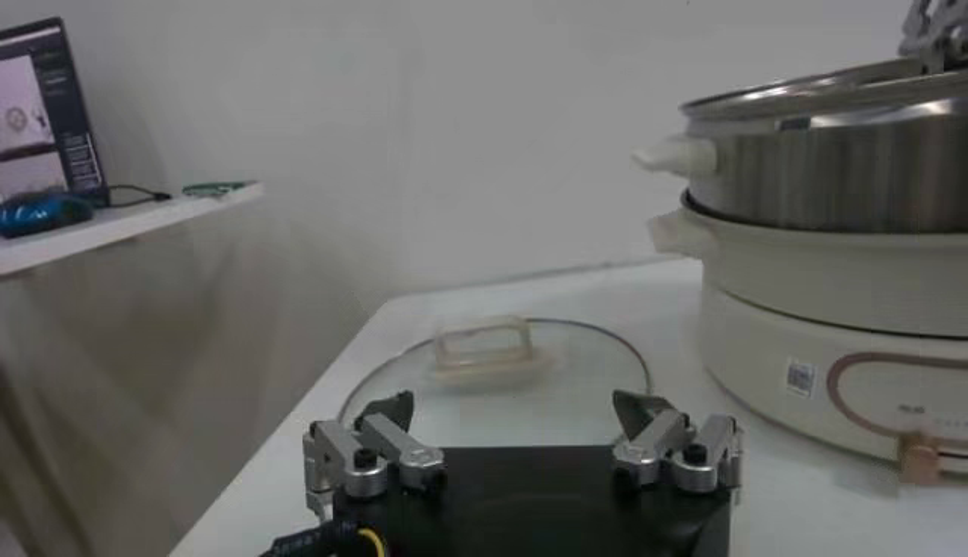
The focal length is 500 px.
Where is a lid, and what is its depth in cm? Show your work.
Pixel: (511, 380)
Edges: (363, 382), (648, 382)
Size in the image = 648 - 363 = 285 px
True size: about 28.4 cm
Depth = focal length * true size / size in the image = 500 * 28.4 / 285 = 49.8 cm
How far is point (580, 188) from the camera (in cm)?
69.4
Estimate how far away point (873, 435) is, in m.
0.29
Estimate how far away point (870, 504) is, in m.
0.27
